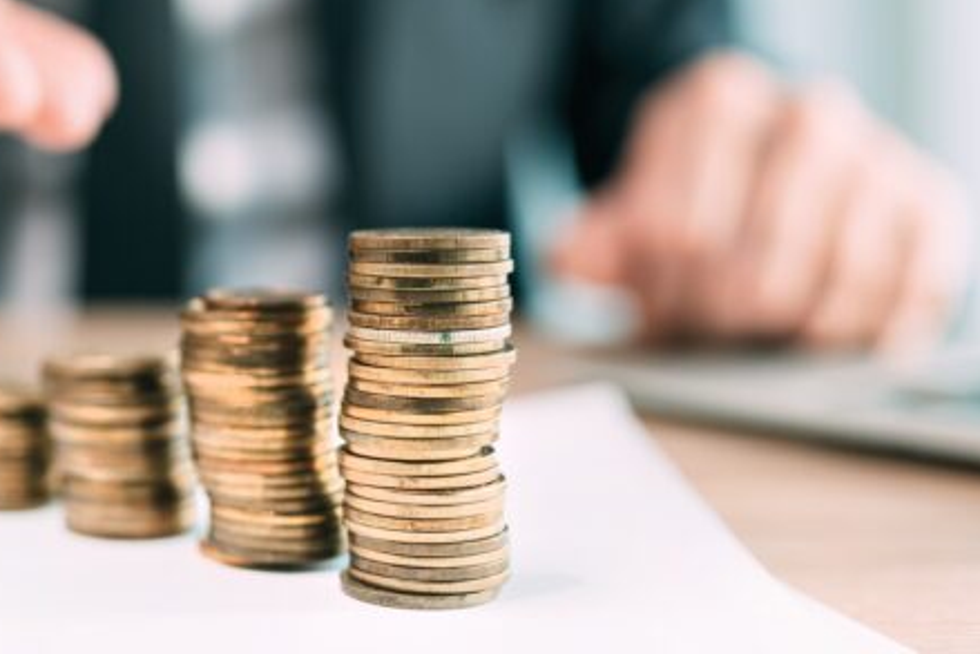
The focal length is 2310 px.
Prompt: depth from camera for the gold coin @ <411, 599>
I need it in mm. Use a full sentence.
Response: The depth of the gold coin @ <411, 599> is 406 mm.

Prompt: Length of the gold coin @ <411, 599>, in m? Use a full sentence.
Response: Measured along its longest side, the gold coin @ <411, 599> is about 0.027 m.

